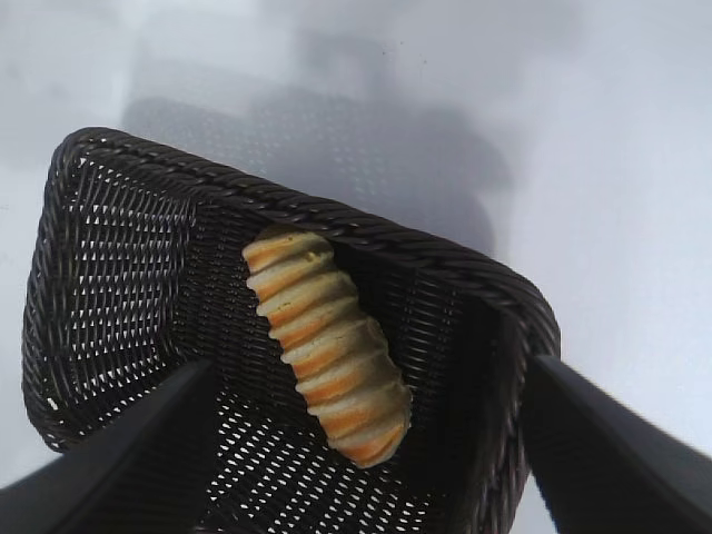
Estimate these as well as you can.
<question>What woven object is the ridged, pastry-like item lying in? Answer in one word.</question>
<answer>Basket</answer>
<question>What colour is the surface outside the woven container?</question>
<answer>The surface is a pale greyish white.</answer>
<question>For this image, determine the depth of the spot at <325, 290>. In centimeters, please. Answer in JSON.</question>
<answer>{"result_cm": 33.9}</answer>
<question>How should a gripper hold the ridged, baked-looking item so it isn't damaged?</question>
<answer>Gently, without squeezing hard</answer>
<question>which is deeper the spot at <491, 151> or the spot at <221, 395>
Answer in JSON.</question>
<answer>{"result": "spot at <221, 395>"}</answer>
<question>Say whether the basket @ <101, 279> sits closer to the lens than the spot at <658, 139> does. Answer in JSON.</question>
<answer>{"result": false}</answer>
